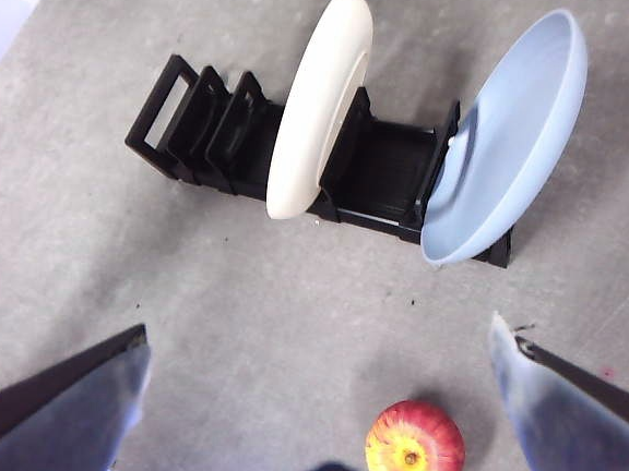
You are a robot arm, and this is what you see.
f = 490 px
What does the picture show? It shows a gripper's view of a dish rack with two dishes in it and an apple nearby on a grey surface.
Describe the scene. A black rack holds a cream dish and a light blue dish upright on a grey, mottled surface. A red and yellow apple sits near the bottom of the view. Parts of a gripper show at the lower left and right edges.
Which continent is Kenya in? Africa
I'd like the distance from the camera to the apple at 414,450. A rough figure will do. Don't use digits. thirty-four centimetres
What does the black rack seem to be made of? Probably plastic
